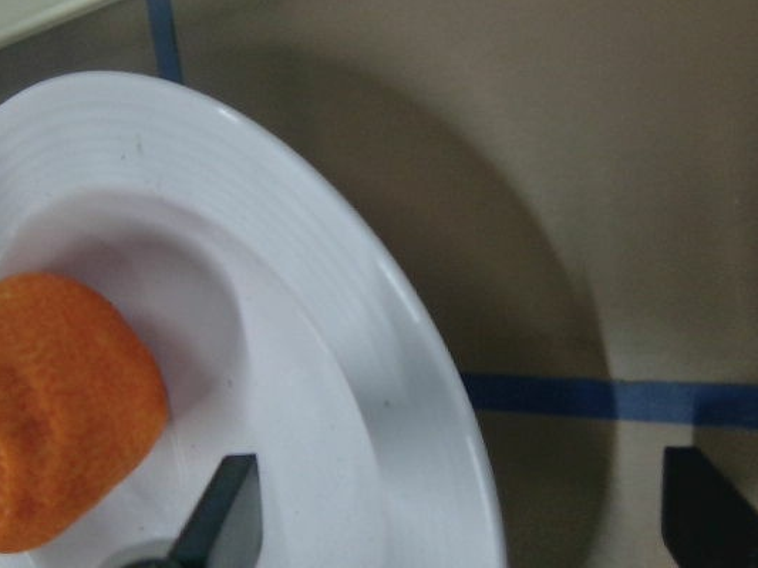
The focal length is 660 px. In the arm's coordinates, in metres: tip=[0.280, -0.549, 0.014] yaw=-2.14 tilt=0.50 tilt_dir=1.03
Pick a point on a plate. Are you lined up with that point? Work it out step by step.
Plate: pixel (299, 350)
Spot straight below the gripper: (458, 469)
Offset right in the image: about -0.050 m
Offset up in the image: about 0.022 m
Image right, in the arm's axes = (cos(yaw), sin(yaw)) = (cos(-2.14), sin(-2.14)) = (-0.539, -0.842)
Image up, in the arm's axes = (-sin(yaw), cos(yaw)) = (0.842, -0.539)
Move = offset right * image right + offset up * image up = -0.050 * (-0.539, -0.842) + 0.022 * (0.842, -0.539) = (0.045, 0.030) m
Target = tip + move = (0.280, -0.549) + (0.045, 0.030) = (0.325, -0.519) m
Length of the move = sqrt(0.045^2 + 0.030^2) = 0.054 m
Lined up (within 0.02 m)? 0.054 >= 0.02, so no
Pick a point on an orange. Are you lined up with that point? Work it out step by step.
Orange: pixel (59, 405)
Spot straight below the gripper: (458, 469)
Offset right in the image: about -0.104 m
Offset up in the image: about 0.010 m
Image right, in the arm's axes = (cos(yaw), sin(yaw)) = (cos(-2.14), sin(-2.14)) = (-0.539, -0.842)
Image up, in the arm's axes = (-sin(yaw), cos(yaw)) = (0.842, -0.539)
Move = offset right * image right + offset up * image up = -0.104 * (-0.539, -0.842) + 0.010 * (0.842, -0.539) = (0.064, 0.082) m
Target = tip + move = (0.280, -0.549) + (0.064, 0.082) = (0.344, -0.467) m
Length of the move = sqrt(0.064^2 + 0.082^2) = 0.104 m
Lined up (within 0.02 m)? 0.104 >= 0.02, so no
